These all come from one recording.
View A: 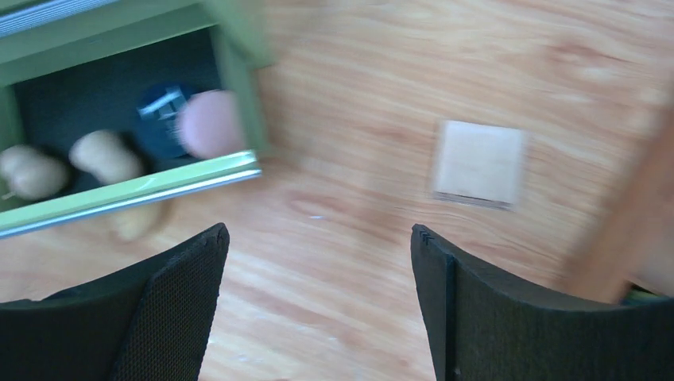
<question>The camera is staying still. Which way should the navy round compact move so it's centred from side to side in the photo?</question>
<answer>right</answer>
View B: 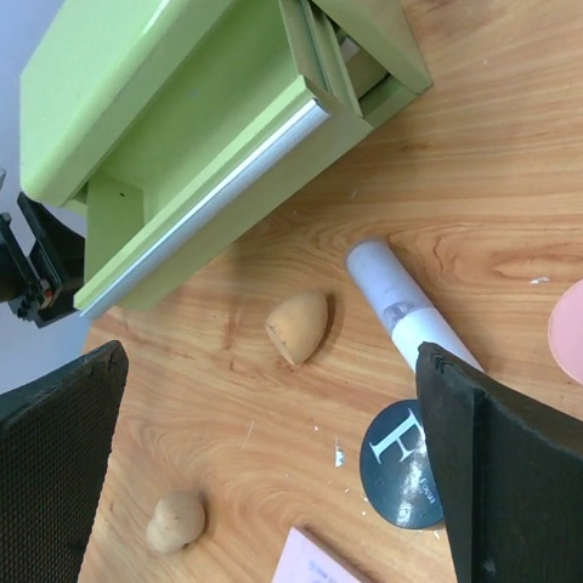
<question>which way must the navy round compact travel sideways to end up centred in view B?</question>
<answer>left</answer>
